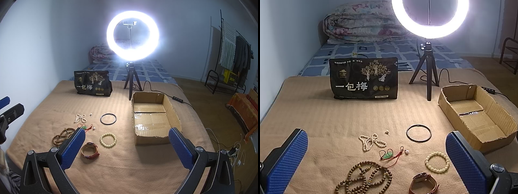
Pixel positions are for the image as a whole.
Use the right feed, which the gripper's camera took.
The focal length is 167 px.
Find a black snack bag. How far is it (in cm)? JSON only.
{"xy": [363, 82], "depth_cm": 56.8}
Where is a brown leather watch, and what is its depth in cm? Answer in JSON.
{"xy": [423, 186], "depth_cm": 29.2}
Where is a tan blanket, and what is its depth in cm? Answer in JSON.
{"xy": [326, 118], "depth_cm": 49.7}
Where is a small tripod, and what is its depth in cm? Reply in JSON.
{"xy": [429, 69], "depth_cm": 57.1}
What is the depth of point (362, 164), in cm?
35.2
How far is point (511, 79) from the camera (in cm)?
134.8
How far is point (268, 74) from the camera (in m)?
0.549
